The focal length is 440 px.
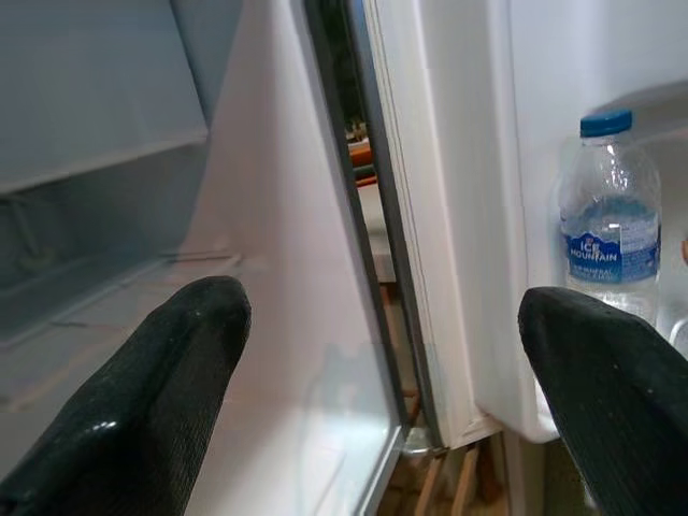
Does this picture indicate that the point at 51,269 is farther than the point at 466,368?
Yes

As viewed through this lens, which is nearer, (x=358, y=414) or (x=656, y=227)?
(x=656, y=227)

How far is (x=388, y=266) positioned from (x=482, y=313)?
3.20 inches

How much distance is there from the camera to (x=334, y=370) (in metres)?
0.423

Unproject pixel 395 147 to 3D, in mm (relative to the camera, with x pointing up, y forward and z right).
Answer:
(76, 301, 33)

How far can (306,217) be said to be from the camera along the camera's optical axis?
35.5 centimetres

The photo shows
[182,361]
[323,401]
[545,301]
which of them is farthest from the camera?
[323,401]

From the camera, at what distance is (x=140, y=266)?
0.422 meters

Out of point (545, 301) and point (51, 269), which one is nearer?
point (545, 301)

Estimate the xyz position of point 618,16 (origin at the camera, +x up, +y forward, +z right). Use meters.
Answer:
(0.154, 0.276, 0.173)

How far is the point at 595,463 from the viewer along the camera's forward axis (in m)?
0.071

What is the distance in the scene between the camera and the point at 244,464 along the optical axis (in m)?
0.406

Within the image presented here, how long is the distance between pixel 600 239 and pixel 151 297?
13.84 inches

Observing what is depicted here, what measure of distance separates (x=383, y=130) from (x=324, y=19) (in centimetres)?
8.1

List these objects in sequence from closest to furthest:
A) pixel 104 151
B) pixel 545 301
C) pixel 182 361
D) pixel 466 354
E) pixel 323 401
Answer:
1. pixel 182 361
2. pixel 545 301
3. pixel 104 151
4. pixel 466 354
5. pixel 323 401

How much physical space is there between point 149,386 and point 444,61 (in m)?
0.254

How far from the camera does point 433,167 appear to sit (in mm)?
297

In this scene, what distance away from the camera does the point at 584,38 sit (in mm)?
285

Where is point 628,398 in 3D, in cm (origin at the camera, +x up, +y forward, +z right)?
(-2.0, 6.3, 4.1)

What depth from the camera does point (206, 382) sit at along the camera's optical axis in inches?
3.03

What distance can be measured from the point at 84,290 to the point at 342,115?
279 millimetres

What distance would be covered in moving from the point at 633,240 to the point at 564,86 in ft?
0.369

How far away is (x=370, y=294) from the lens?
1.207ft
